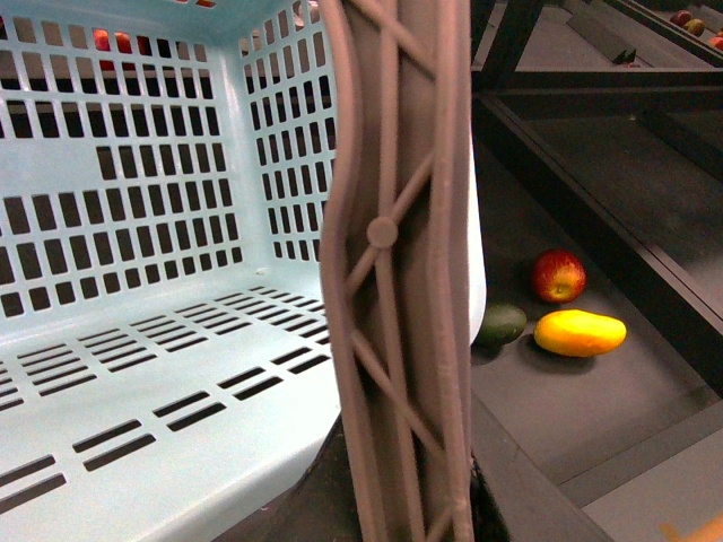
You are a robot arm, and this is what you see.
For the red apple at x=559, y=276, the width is 8 centimetres.
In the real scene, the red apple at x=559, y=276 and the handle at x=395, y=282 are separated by 68 centimetres, point to point.
